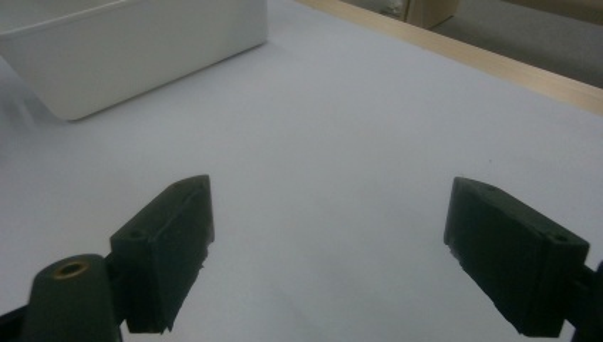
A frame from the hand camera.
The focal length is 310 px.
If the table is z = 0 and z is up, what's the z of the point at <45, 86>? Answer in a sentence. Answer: It's 4.5 centimetres up.
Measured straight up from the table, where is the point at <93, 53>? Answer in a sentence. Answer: Its height is 6.1 centimetres.
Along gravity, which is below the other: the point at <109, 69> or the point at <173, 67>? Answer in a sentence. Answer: The point at <173, 67> is lower.
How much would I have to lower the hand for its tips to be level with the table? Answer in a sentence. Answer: I'd estimate 10.7 centimetres.
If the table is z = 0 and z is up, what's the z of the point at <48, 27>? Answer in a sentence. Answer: It's 9.1 centimetres up.
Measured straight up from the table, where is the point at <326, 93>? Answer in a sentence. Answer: It's 0.0 centimetres up.
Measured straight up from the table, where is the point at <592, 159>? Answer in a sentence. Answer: It's 0.0 centimetres up.
